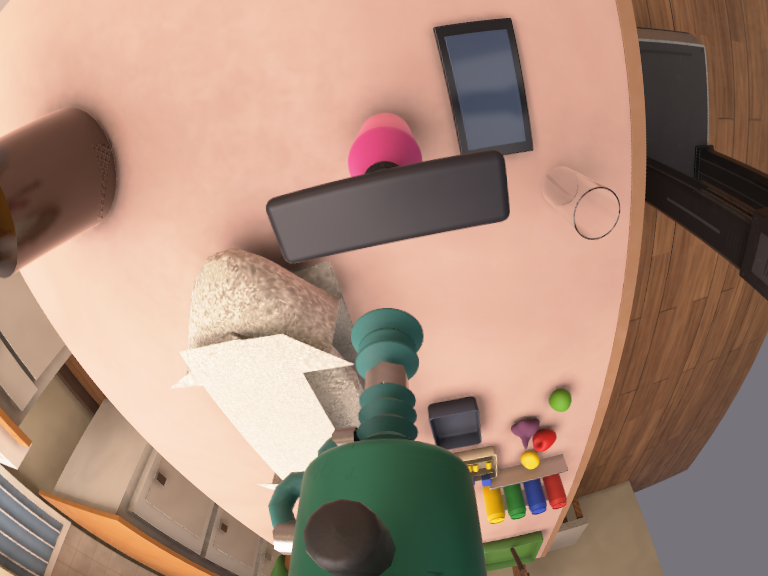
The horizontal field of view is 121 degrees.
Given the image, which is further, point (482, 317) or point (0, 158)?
point (482, 317)

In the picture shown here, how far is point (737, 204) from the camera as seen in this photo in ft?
1.694

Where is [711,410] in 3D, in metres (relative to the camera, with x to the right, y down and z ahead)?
(2.856, 1.068, 2.113)

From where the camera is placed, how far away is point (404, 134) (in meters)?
0.284

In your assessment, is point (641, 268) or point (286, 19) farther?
point (641, 268)

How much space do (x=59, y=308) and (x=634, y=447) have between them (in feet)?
11.430

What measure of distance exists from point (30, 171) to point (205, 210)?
0.271m

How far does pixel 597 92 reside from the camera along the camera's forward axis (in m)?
0.386

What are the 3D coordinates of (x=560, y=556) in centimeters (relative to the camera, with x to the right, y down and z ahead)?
(154.1, 234.4, 228.8)

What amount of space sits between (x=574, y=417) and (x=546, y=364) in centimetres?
23.7

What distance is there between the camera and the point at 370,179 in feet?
0.707

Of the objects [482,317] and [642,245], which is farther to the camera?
[642,245]

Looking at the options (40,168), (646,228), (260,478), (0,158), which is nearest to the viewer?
(0,158)

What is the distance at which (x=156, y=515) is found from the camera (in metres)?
1.367

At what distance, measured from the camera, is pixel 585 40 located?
349mm

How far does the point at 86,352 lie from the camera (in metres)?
0.660

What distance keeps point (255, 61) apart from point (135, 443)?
2.053 meters

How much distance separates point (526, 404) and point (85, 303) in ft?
3.183

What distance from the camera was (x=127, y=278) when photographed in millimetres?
549

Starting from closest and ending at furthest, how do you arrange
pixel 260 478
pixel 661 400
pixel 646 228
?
pixel 260 478
pixel 646 228
pixel 661 400

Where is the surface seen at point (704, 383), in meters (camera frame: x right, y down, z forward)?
(2.395, 0.714, 1.892)

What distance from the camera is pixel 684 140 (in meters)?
0.843

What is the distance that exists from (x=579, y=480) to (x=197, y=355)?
1.158 meters
